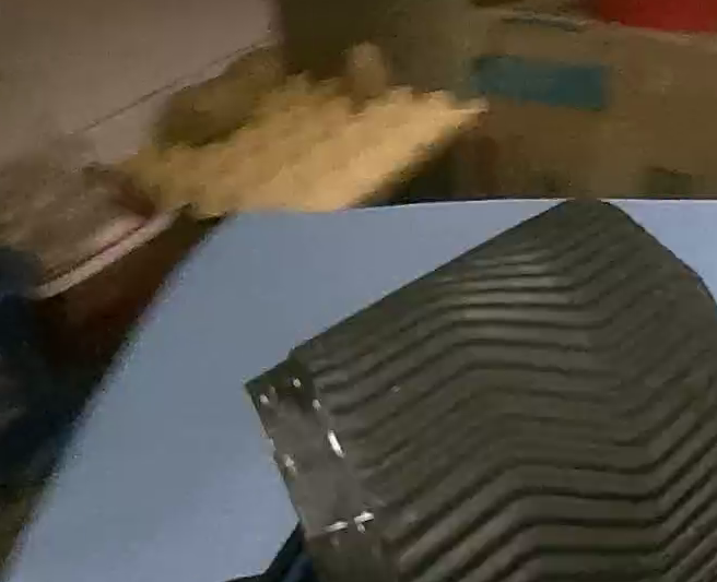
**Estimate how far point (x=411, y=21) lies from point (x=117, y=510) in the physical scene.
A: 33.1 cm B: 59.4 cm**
B

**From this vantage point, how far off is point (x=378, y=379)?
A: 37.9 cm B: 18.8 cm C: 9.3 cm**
C

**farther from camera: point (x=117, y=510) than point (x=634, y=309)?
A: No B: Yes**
B

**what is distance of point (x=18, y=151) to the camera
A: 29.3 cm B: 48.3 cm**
B

